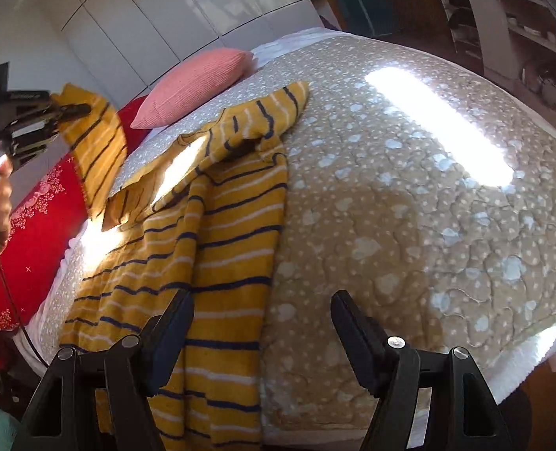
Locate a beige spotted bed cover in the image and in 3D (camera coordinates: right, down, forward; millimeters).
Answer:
(404, 214), at (81, -7, 141)

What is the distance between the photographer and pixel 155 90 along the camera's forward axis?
603 mm

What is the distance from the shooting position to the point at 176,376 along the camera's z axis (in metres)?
0.134

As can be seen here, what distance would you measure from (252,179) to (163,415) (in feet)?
0.706

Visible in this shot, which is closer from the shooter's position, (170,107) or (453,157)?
(453,157)

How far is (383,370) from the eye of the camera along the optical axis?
0.063 metres

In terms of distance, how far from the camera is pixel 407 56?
283 mm

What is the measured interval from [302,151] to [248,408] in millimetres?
225

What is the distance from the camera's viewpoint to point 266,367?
0.128 metres

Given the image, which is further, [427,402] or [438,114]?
[438,114]

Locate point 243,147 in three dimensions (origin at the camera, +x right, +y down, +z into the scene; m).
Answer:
(-0.039, -0.091, 0.268)

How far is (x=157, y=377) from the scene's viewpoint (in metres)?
0.061

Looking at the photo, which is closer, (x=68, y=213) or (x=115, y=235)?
(x=115, y=235)

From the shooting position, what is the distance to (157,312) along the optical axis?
16.4 centimetres

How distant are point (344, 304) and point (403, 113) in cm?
20.4

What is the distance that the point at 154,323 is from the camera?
8.0 centimetres

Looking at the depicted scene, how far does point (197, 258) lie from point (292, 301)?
94 millimetres

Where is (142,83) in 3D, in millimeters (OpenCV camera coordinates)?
(-1303, -1417, 1793)
